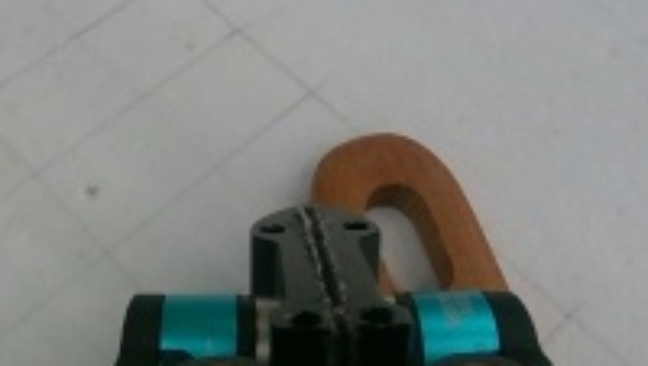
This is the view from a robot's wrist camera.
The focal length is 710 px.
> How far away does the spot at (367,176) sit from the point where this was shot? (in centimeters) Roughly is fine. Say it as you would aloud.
Twelve centimetres.
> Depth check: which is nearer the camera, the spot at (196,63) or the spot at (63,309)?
The spot at (63,309).
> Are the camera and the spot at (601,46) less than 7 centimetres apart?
No.
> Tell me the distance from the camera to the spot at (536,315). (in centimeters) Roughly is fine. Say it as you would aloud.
Twelve centimetres.
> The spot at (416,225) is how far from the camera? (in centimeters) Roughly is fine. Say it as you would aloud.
Twelve centimetres.
